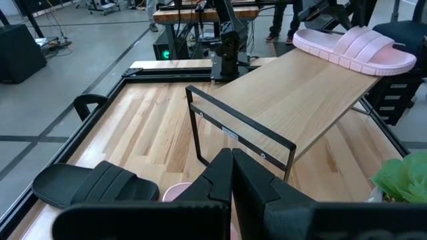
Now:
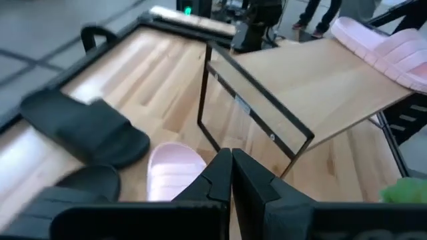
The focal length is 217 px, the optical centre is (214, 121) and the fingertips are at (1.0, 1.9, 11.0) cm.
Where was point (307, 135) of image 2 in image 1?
[289, 147]
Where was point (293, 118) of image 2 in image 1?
[273, 135]
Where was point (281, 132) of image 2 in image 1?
[269, 149]
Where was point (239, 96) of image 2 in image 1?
[225, 127]
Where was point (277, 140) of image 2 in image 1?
[268, 157]
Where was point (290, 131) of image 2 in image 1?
[277, 146]
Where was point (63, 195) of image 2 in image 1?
out of view
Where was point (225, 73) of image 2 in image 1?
[207, 110]
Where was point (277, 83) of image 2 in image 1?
[257, 104]
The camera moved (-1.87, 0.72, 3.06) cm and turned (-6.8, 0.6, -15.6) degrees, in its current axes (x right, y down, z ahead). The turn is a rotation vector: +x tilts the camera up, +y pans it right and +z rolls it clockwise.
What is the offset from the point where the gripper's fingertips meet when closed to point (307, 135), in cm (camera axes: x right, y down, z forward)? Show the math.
Same point in image 1: (289, 147)
Lens distortion: small
With the camera's turn undone = (289, 147) rotated by (6.8, -0.6, 15.6) degrees = (279, 140)
Disparity in x = 279 - 307 = -28 px
Pixels from centre = 279 - 214 = 65 px
Depth = (focal length · move right - pixels from centre · move ahead) / disparity = (217 · (-1.87) - 65 · 3.06) / (-28) = (-405.79 - 198.9) / (-28) = -604.69 / (-28) = 21.6 cm
Right of the camera = (x - centre x) · depth / focal length = (307 - 214) · 21.6 / 217 = 9.3 cm
Down from the camera = (y - centre y) · depth / focal length = (135 - 121) · 21.6 / 217 = 1.4 cm
From the fingertips = (right, down, depth) - fingertips = (9.3, 1.4, 21.6) - (1.0, 1.9, 11.0) = (8.3, -0.5, 10.6) cm
Is that point where the fingertips would close? no
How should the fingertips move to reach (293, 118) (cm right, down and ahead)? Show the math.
Same point in image 1: (273, 135)
Lens distortion: small
With the camera's turn undone = (273, 135) rotated by (6.8, -0.6, 15.6) degrees = (268, 124)
Disparity in x = 268 - 293 = -25 px
Pixels from centre = 268 - 214 = 54 px
Depth = (focal length · move right - pixels from centre · move ahead) / disparity = (217 · (-1.87) - 54 · 3.06) / (-25) = (-405.79 - 165.24) / (-25) = -571.03 / (-25) = 22.8 cm
Right of the camera = (x - centre x) · depth / focal length = (293 - 214) · 22.8 / 217 = 8.3 cm
Down from the camera = (y - centre y) · depth / focal length = (118 - 121) · 22.8 / 217 = -0.3 cm
From the fingertips = (right, down, depth) - fingertips = (8.3, -0.3, 22.8) - (1.0, 1.9, 11.0) = (7.3, -2.2, 11.8) cm
Is that point where the fingertips would close? no
